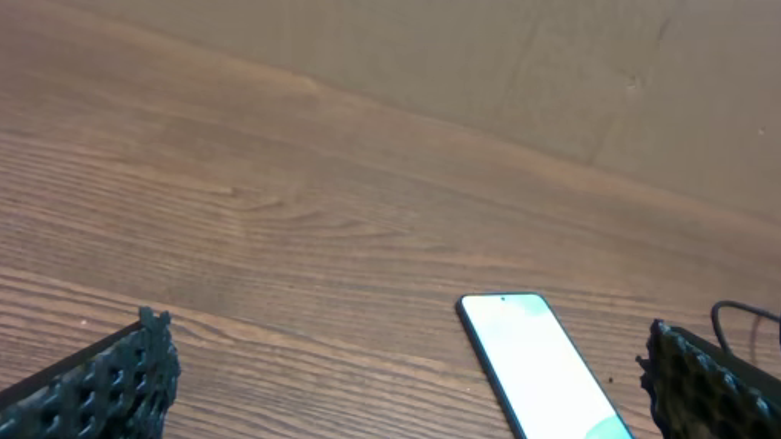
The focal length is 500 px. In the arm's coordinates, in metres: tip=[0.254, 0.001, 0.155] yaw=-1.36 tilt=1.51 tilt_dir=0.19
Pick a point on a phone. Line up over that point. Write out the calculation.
Phone: at (559, 409)
Where the gripper would land: below the image
Gap right in the image ≈ 0.150 m
Gap up in the image ≈ 0.121 m
Image right, in the arm's axes = (cos(yaw), sin(yaw)) = (cos(-1.36), sin(-1.36)) = (0.209, -0.978)
Image up, in the arm's axes = (-sin(yaw), cos(yaw)) = (0.978, 0.209)
Move = gap right * image right + gap up * image up = 0.150 * (0.209, -0.978) + 0.121 * (0.978, 0.209) = (0.150, -0.121) m
Target = tip + move = (0.254, 0.001) + (0.150, -0.121) = (0.404, -0.120) m
Length of the move = sqrt(0.150^2 + (-0.121)^2) = 0.193 m
Lined up before moving (within 0.02 m)? 0.193 >= 0.02, so no
